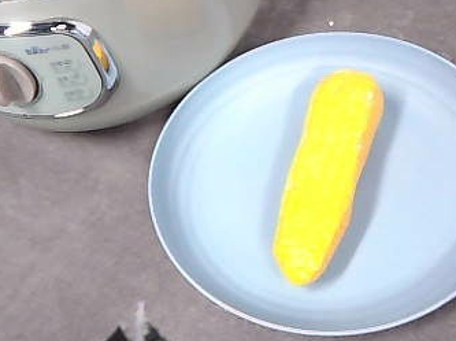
How wide do my fingers need to spread to hold the corn at (325, 174)?
A. 3.7 cm
B. 1.9 cm
C. 2.6 cm
D. 5.2 cm
A
longest dimension the corn at (325, 174)
A. 13.0 cm
B. 25.4 cm
A
What's the 3D distance the plate at (455, 169) to the corn at (325, 174)?
A. 8.0 cm
B. 13.0 cm
A
I want to know how far the steamer at (154, 17) is from the camera.
A. 34.9 cm
B. 76.6 cm
C. 368.6 cm
D. 168.0 cm
A
